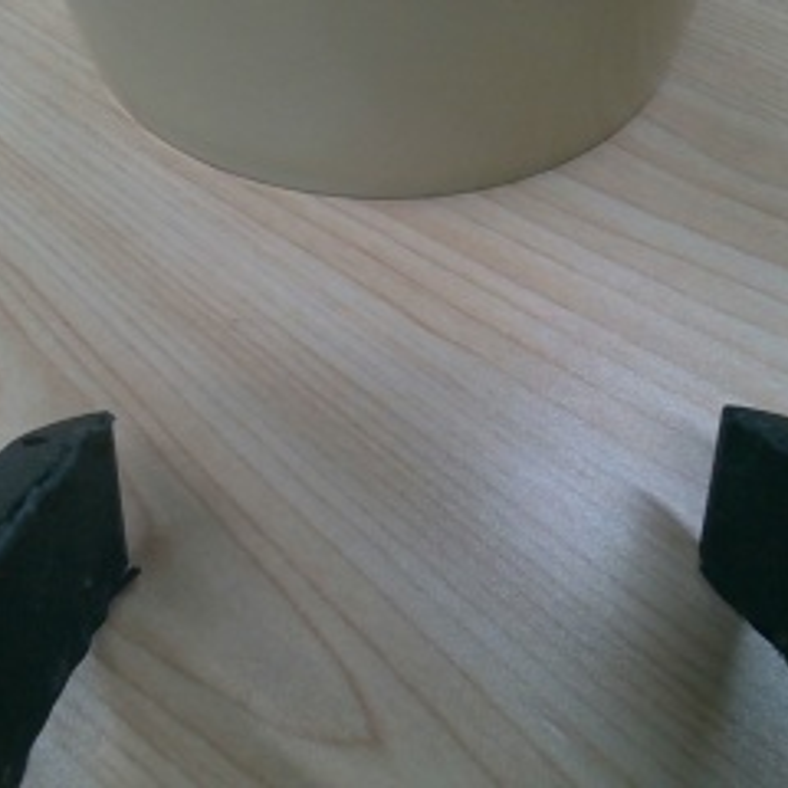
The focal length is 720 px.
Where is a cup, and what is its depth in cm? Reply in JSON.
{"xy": [336, 96], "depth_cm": 11.5}
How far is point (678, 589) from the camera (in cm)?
9.9
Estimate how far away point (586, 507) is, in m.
0.104
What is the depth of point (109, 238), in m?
0.129
